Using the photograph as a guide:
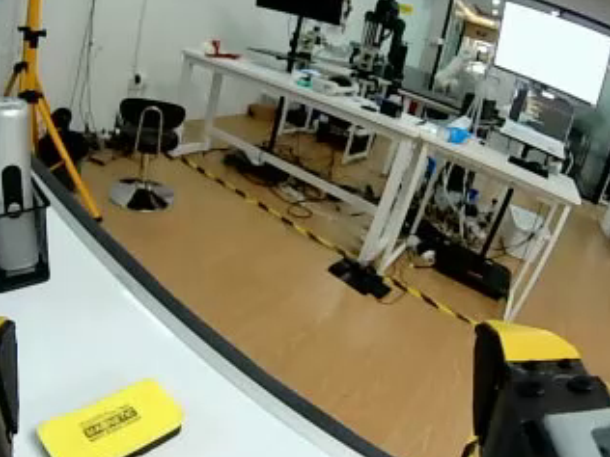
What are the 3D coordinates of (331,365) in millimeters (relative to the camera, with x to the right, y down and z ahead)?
(107, 513, 1462)

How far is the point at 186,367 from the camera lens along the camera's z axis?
35.6 cm

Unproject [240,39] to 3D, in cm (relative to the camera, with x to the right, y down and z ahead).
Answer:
(-57.8, -174.9, 345.4)

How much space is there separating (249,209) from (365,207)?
67.0 centimetres

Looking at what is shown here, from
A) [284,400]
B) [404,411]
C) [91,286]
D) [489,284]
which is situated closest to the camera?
[284,400]

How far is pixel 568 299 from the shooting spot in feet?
7.342

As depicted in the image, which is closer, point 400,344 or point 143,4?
point 400,344

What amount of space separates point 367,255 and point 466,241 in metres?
0.919

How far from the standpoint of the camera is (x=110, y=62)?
248.4 cm

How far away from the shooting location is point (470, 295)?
6.797 feet

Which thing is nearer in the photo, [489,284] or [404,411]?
[404,411]

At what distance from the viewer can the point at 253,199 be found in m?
2.454

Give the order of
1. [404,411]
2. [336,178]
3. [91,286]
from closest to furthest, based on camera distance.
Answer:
1. [91,286]
2. [404,411]
3. [336,178]

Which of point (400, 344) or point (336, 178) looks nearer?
point (400, 344)

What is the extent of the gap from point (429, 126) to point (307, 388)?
4.337 feet

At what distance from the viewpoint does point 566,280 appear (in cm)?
246.7

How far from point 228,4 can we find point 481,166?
270.1 cm

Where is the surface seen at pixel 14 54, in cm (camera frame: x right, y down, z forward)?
(-172.0, -97.6, 180.0)

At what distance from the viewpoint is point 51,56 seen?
207.5cm

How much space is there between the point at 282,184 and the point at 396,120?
1.107 m

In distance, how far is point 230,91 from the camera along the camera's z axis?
3.782 meters

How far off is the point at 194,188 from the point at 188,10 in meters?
1.580

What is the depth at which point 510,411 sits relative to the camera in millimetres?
78
